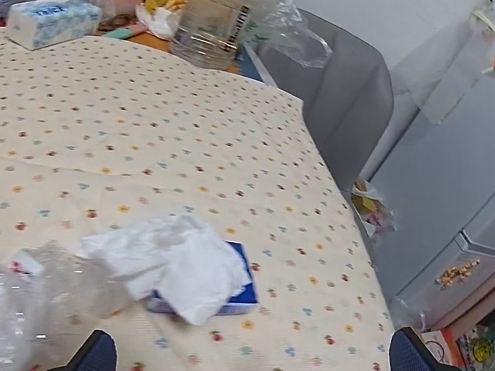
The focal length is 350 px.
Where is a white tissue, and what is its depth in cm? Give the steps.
Pixel: (178, 257)
Endpoints: (132, 297), (202, 222)
Size in pixels = √((202 - 132)² + (297 - 222)²) = 103 px
Actual size ≈ 6.3 cm
Distance = focal length · actual size / size in pixels = 350 · 6.3 / 103 = 21.4 cm
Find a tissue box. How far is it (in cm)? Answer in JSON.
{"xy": [66, 15], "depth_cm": 38.4}
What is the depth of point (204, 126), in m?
0.398
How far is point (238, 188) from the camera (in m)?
0.335
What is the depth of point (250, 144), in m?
0.409
